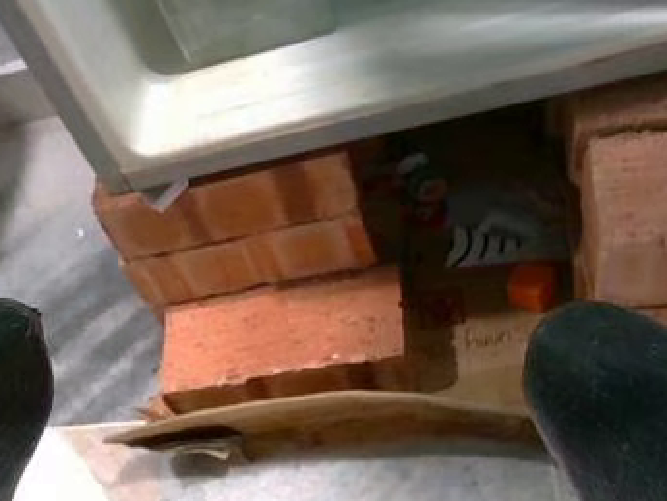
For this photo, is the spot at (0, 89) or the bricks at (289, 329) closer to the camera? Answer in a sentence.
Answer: In the depth comparison of the spot at (0, 89) and the bricks at (289, 329), the closer one is the bricks at (289, 329).
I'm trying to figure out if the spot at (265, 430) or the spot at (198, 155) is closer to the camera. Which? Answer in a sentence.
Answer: When the spot at (265, 430) and the spot at (198, 155) are compared by distance to the camera, the closer is the spot at (198, 155).
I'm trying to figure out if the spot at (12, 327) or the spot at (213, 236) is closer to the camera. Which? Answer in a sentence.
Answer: Measured from the camera, the closer of the spot at (12, 327) and the spot at (213, 236) is the spot at (12, 327).
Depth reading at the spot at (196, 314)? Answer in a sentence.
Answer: From where the picture was taken, the spot at (196, 314) is about 0.682 m away.
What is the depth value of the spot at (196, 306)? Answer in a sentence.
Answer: The camera is separated from the spot at (196, 306) by 0.688 m.
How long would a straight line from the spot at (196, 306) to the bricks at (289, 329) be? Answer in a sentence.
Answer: Taking depth into account, the spot at (196, 306) and the bricks at (289, 329) are 0.095 m apart.
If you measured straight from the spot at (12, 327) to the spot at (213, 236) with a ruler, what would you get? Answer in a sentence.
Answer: The distance of the spot at (12, 327) from the spot at (213, 236) is about 0.548 m.
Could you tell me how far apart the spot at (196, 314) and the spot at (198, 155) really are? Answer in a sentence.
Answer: The distance separating the spot at (196, 314) and the spot at (198, 155) is roughly 0.185 m.
